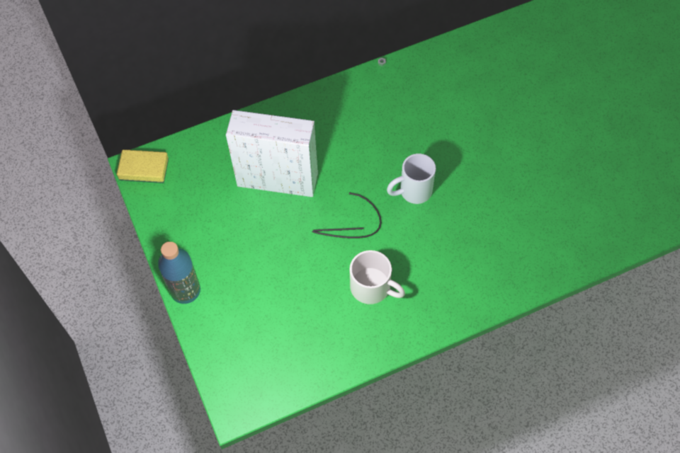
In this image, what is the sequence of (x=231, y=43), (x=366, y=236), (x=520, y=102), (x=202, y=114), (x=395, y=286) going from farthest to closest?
(x=202, y=114)
(x=231, y=43)
(x=520, y=102)
(x=366, y=236)
(x=395, y=286)

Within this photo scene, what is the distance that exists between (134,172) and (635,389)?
59.84 inches

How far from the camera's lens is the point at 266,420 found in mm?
1780

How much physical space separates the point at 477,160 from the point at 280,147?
1.491ft

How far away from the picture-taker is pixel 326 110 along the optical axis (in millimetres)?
2110

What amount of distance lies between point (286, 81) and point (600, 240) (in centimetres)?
111.5

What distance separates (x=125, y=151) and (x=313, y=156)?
42.3cm

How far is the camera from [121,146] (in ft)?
8.62

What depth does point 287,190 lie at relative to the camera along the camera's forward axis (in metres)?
2.00

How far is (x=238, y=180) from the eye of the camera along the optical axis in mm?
1996

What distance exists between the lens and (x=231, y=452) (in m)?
2.57

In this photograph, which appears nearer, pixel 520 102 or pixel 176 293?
pixel 176 293

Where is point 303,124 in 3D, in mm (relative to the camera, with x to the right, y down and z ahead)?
(-71, -200, 1852)

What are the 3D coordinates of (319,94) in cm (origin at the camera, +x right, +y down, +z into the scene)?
(-4.5, -29.7, 213.0)

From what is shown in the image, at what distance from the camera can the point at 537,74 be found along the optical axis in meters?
2.15

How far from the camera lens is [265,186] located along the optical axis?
2.00 meters
